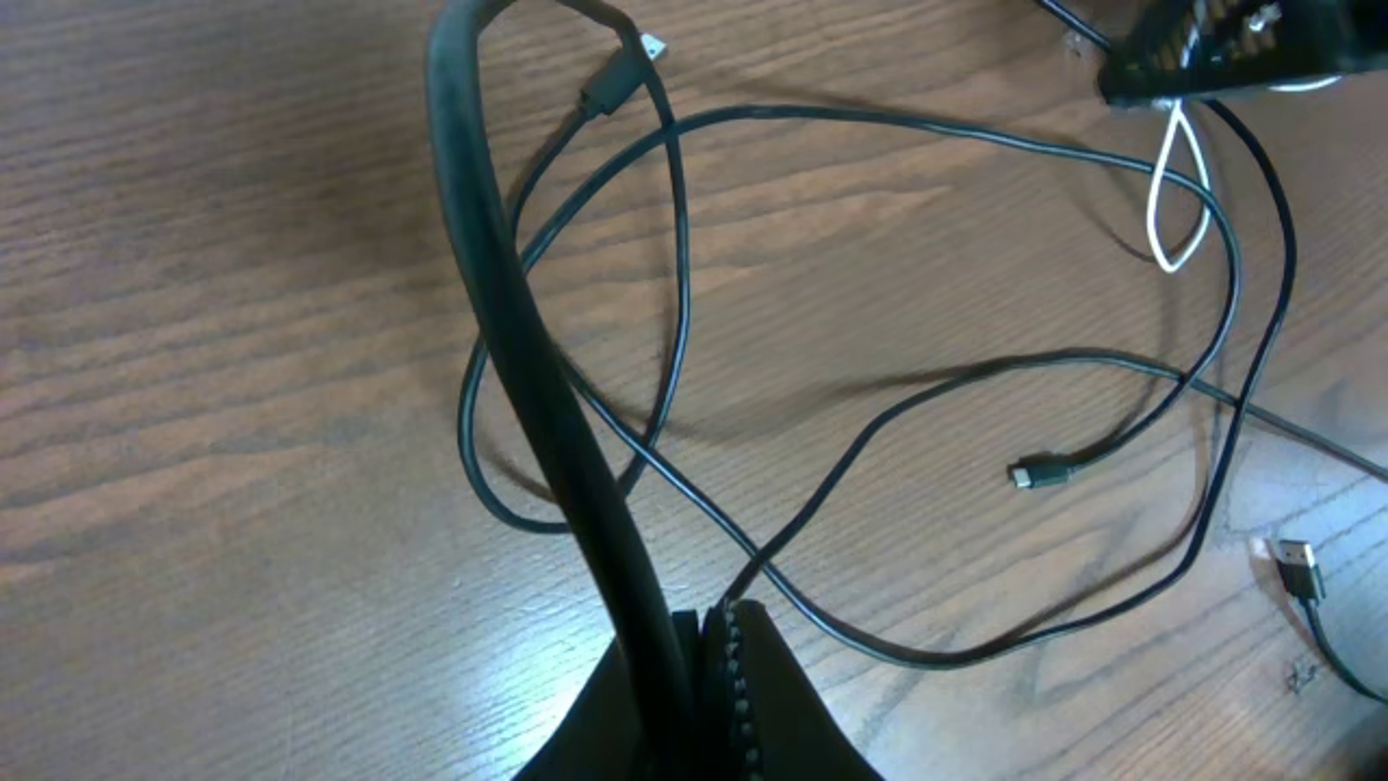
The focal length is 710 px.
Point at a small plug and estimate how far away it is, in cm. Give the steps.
Pixel: (1297, 567)
Edges: (1288, 540), (1308, 600)
Apparent size = √((1308 - 1288)² + (600 - 540)²) = 63 px
Actual size ≈ 3.1 cm
Depth = focal length · actual size / apparent size = 710 · 3.1 / 63 = 34.9 cm
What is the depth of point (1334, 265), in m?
0.393
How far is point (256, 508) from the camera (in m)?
0.245
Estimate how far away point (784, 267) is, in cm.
30.5
